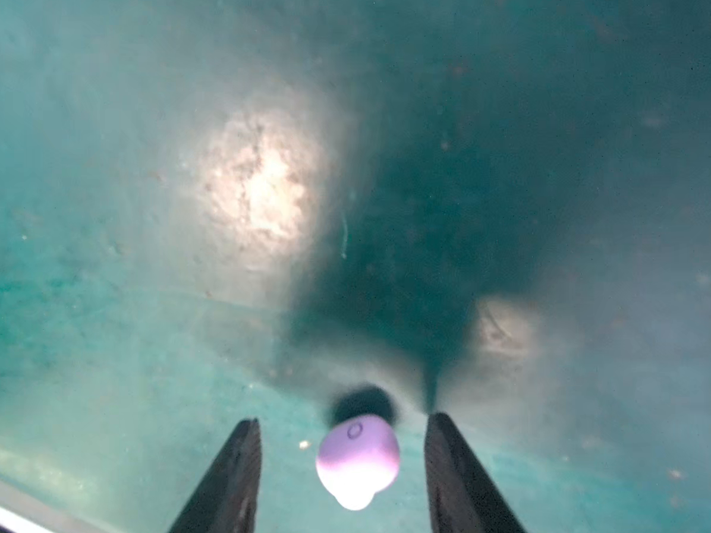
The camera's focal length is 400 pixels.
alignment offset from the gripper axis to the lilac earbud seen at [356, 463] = 0.3 in right and 0.2 in down
